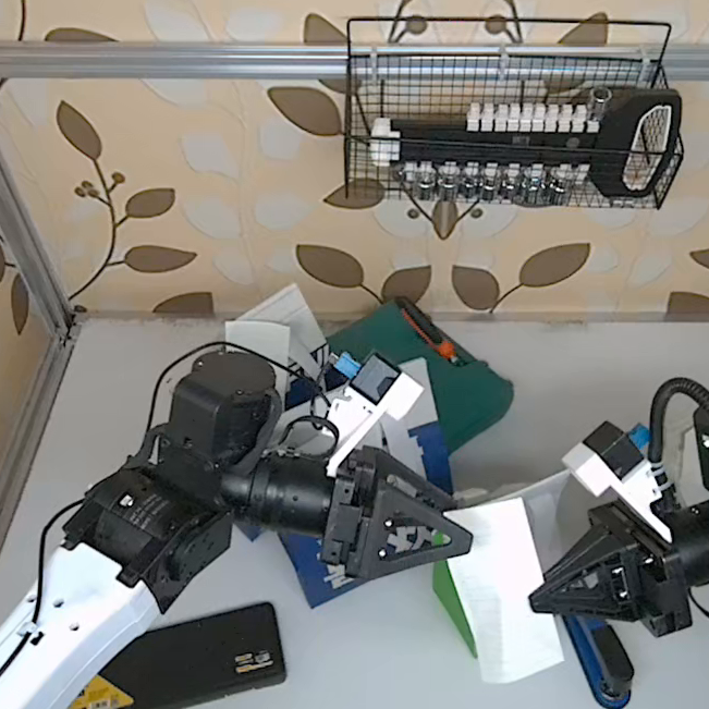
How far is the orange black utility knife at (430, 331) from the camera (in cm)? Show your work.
Endpoints: (397, 298), (462, 364)
Actual span ≈ 13.0 cm
Span in the image = √((462 - 397)² + (364 - 298)²) = 93 px
Focal length ≈ 800 px
Depth = focal length × actual span / span in the image = 800 × 13.0 / 93 = 111.8 cm
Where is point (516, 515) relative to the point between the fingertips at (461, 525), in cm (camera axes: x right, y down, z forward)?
4.1, -0.7, -0.1
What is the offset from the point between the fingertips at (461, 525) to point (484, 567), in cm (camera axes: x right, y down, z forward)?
1.9, 3.5, 1.6
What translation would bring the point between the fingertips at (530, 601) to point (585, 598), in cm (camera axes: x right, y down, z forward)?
4.3, 0.0, 0.9
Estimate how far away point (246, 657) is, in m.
0.871
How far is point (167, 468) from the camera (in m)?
0.541
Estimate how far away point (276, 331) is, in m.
0.869
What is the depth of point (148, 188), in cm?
109.2
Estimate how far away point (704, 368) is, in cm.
121.5
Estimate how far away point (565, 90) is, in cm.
95.2
